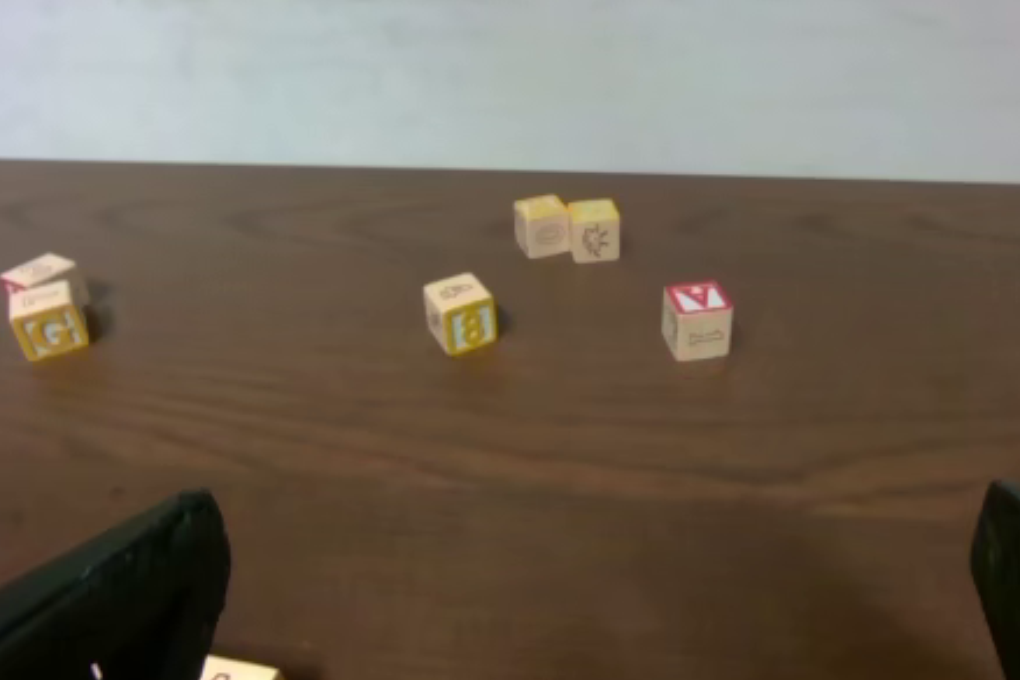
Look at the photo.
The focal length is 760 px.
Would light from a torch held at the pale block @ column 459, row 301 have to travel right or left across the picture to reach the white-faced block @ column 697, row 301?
Right.
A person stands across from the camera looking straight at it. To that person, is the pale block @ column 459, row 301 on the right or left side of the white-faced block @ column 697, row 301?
Right.
